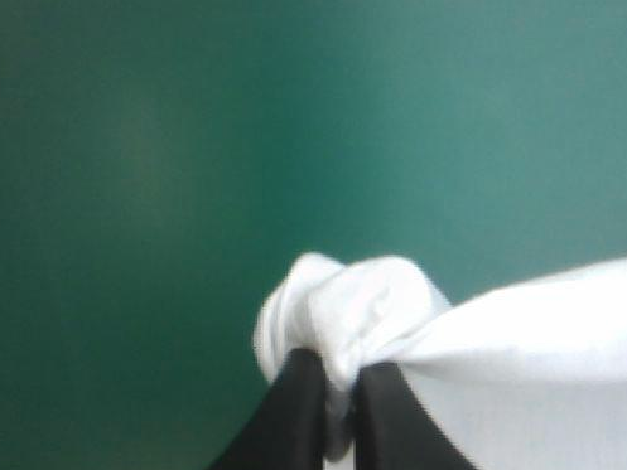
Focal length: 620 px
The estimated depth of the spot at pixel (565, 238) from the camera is 10.5 in.
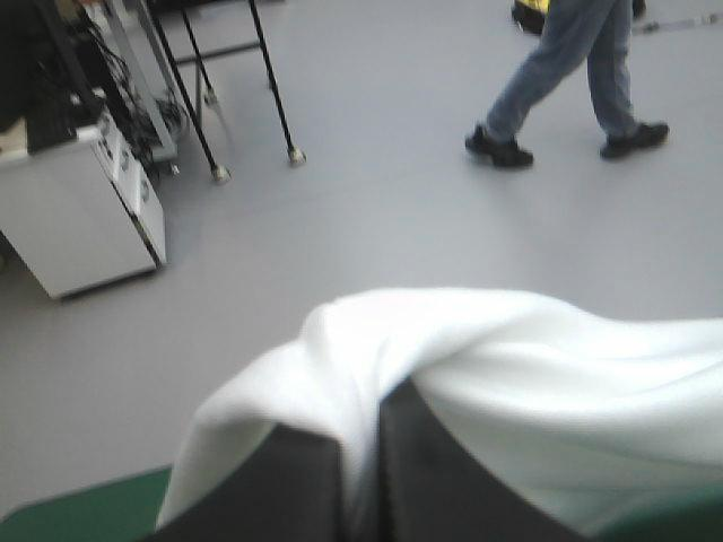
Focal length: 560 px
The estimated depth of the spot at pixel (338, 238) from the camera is 79.3 in.
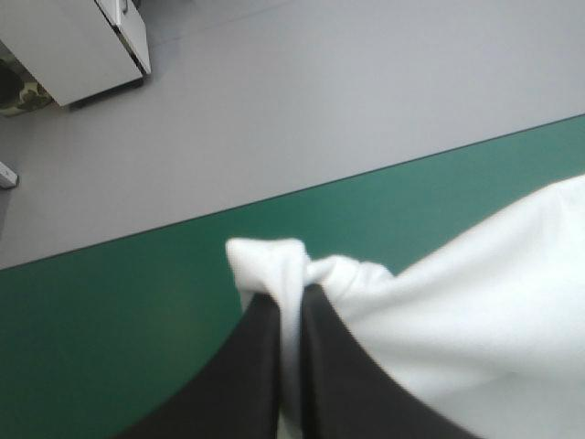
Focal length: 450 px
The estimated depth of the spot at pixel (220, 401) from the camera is 2.7 in.
